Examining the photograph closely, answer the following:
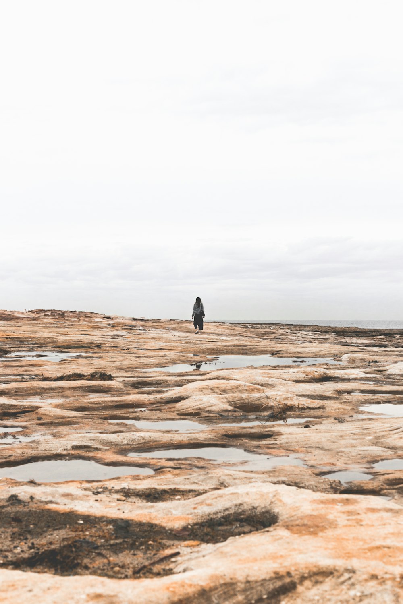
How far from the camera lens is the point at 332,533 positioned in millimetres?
5023

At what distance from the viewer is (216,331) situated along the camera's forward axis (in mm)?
47188

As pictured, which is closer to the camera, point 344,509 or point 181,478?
point 344,509

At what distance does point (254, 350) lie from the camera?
104 ft

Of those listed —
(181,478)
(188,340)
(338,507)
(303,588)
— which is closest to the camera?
(303,588)

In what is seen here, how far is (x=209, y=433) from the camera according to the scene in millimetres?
11352

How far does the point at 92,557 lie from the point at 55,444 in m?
5.37

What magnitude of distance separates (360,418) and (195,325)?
32054 millimetres

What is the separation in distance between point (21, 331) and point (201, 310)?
49.9ft

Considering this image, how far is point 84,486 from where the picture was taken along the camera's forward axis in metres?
7.47

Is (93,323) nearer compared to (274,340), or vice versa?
(274,340)

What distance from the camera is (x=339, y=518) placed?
5.48 meters

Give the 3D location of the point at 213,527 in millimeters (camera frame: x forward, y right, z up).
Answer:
(5836, 147, -2781)

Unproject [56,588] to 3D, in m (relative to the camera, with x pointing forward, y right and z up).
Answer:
(4.12, -1.26, -2.50)

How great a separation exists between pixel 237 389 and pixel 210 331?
32079mm

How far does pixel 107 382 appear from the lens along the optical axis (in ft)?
58.2

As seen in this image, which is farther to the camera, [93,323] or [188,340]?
[93,323]

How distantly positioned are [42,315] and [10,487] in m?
47.8

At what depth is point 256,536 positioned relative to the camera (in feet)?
16.8

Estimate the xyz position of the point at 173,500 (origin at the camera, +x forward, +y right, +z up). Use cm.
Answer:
(698, -42, -293)

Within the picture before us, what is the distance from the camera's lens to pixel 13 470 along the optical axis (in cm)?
849

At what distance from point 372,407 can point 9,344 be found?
2455 cm

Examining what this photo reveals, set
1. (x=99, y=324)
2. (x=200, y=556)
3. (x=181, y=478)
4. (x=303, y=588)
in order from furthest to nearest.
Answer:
(x=99, y=324)
(x=181, y=478)
(x=200, y=556)
(x=303, y=588)
